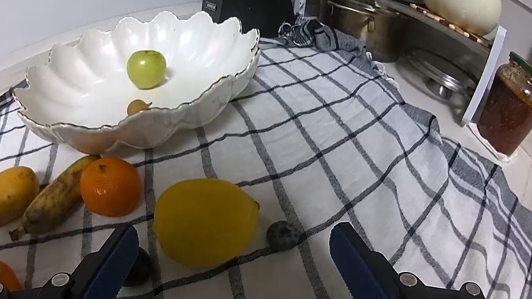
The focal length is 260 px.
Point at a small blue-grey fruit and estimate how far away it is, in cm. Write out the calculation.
Position in the image: (283, 235)
Endpoints: (266, 238), (300, 232)
Size in pixels = sqrt((300 - 266)^2 + (238 - 232)^2) = 35 px
Physical size ≈ 2.3 cm
Distance from the camera = focal length * physical size / size in pixels = 260 * 2.3 / 35 = 17.1 cm
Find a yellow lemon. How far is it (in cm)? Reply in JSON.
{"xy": [205, 221], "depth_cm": 13.5}
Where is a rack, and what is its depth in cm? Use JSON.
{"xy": [404, 8], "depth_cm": 29.0}
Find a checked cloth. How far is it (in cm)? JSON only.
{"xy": [315, 136], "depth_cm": 25.5}
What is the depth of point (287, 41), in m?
0.415
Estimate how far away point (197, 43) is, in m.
0.347
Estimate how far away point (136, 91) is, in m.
0.301
